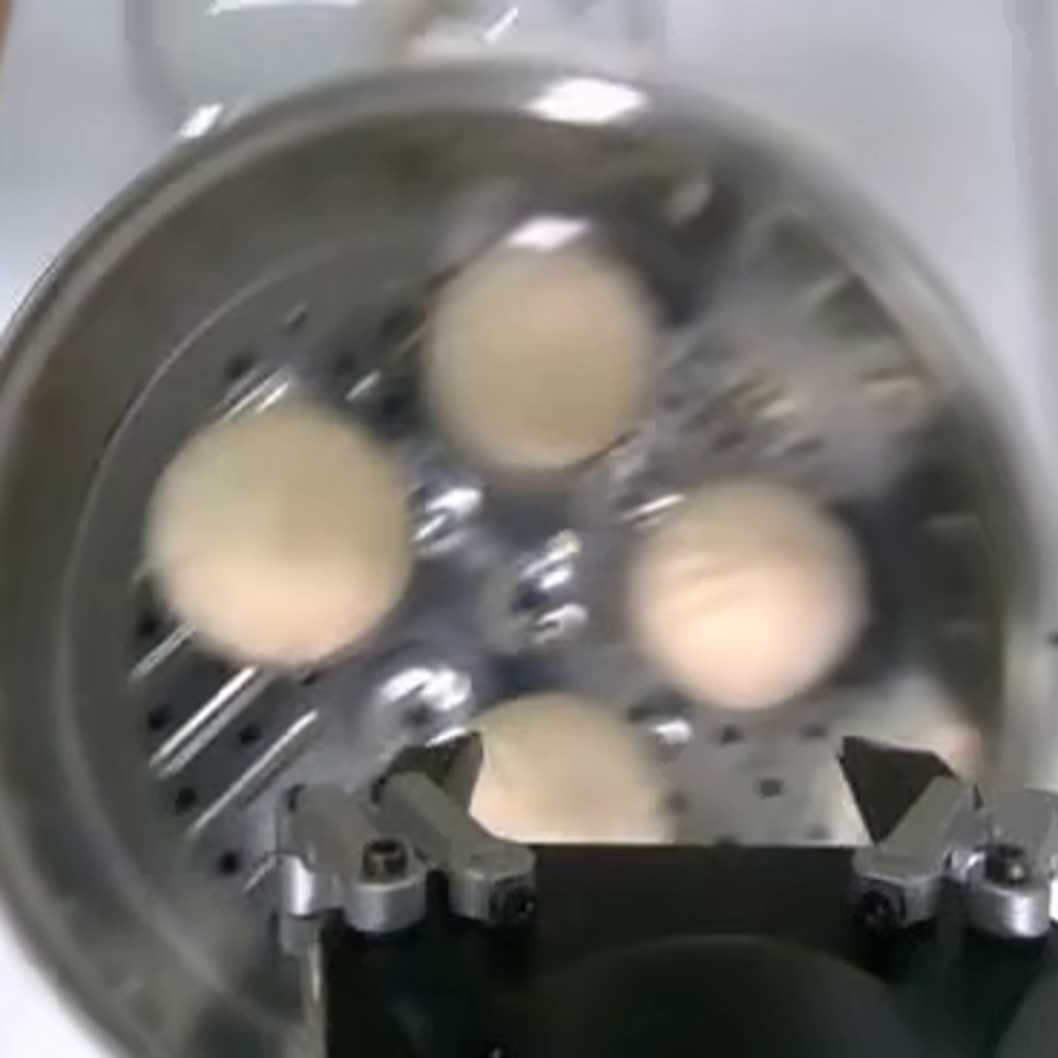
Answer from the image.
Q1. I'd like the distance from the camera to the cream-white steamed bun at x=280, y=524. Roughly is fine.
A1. around 26 cm

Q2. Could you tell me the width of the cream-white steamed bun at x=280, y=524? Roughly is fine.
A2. around 7 cm

